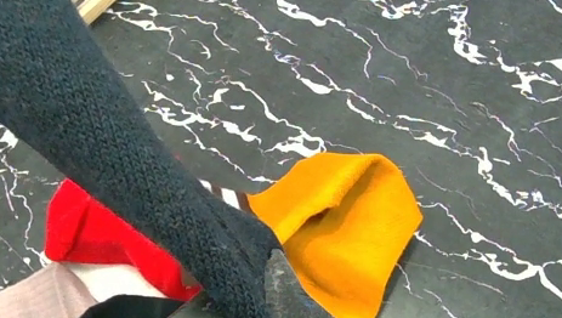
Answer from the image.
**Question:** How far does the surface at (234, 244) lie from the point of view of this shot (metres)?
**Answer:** 0.101 metres

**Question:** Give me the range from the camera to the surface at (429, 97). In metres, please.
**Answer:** 0.411 metres

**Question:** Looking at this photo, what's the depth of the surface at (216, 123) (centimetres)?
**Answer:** 41.3 centimetres

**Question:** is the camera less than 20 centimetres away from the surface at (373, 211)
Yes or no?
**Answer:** No

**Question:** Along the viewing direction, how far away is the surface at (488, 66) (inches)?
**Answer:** 16.6 inches

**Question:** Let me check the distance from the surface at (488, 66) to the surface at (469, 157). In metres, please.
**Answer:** 0.088 metres

